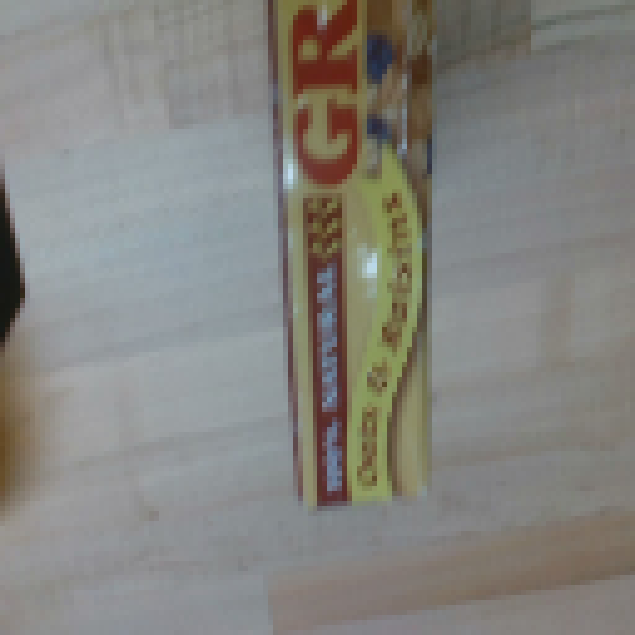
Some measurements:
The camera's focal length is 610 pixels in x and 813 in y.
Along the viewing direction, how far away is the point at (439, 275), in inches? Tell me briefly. About 10.6 inches.
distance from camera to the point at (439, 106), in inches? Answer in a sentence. It's 9.6 inches away.
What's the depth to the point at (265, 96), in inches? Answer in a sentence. I'd estimate 9.4 inches.
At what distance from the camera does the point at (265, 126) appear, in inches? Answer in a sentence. It's about 9.5 inches away.
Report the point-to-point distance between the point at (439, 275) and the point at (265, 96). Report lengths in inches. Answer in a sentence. My estimate is 3.7 inches.
